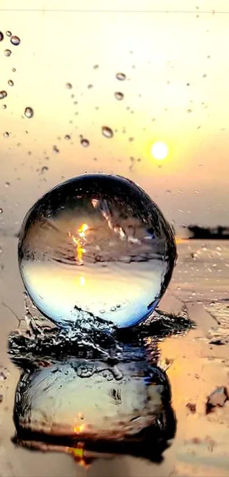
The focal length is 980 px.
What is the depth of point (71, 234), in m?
0.497
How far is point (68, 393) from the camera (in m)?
0.415
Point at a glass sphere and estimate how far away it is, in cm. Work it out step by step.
Location: (96, 252)
Edges: (18, 245), (175, 258)
Size in the image = √((175 - 18)² + (258 - 245)²) = 158 px
Actual size ≈ 8.0 cm
Depth = focal length · actual size / size in the image = 980 · 8.0 / 158 = 49.6 cm
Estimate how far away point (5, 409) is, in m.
0.397
